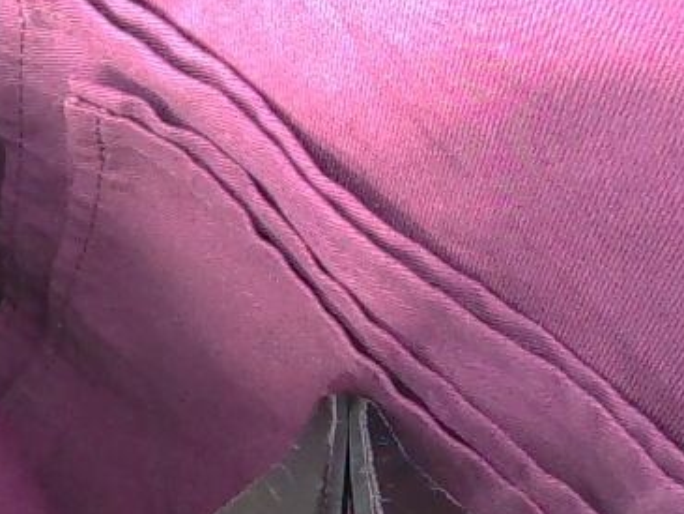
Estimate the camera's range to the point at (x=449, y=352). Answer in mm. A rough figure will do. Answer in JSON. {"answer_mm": 119}
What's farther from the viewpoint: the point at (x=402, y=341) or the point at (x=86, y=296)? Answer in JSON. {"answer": "point at (x=86, y=296)"}
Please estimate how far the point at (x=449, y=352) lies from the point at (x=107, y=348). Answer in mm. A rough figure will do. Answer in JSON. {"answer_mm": 90}
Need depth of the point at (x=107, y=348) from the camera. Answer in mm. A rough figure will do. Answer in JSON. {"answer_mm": 172}
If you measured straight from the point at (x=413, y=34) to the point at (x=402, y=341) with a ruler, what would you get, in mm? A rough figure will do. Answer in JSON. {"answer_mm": 49}
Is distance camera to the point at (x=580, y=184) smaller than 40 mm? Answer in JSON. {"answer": false}
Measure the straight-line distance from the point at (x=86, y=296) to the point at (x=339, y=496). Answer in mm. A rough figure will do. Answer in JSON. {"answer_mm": 95}
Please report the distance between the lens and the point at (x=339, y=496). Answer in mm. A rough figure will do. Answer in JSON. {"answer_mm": 96}
